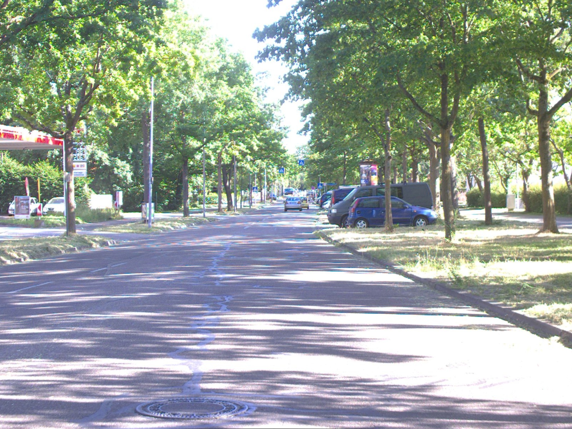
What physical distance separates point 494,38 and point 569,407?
23.4 meters

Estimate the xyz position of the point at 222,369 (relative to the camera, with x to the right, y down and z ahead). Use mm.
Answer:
(-549, 1326, 10586)

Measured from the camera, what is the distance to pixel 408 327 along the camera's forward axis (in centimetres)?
1424

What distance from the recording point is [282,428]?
7980mm

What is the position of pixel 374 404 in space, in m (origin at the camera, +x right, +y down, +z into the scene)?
(0.65, 1.37, 8.93)

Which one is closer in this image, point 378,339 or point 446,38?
point 378,339

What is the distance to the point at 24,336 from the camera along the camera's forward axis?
42.7ft

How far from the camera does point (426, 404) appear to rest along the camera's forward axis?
356 inches

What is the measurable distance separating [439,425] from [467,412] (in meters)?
0.64

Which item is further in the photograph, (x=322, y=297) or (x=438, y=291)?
(x=438, y=291)

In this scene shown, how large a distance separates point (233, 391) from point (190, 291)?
9649mm

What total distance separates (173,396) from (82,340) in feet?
12.0

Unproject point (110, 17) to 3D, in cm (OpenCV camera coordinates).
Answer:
(-465, -518, 3233)

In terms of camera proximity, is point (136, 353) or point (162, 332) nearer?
point (136, 353)

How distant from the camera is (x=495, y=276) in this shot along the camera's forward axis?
837 inches

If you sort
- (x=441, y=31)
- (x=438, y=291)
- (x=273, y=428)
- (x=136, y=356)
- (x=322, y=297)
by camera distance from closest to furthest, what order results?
1. (x=273, y=428)
2. (x=136, y=356)
3. (x=322, y=297)
4. (x=438, y=291)
5. (x=441, y=31)

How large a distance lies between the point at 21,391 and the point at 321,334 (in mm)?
4672

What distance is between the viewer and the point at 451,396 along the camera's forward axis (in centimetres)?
941

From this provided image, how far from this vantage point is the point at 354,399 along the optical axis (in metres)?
9.10

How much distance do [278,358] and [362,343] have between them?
1471 millimetres

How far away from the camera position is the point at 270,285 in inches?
803

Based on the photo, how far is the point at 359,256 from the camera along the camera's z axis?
2956 cm

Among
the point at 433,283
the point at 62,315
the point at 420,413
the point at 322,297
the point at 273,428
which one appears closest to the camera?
the point at 273,428
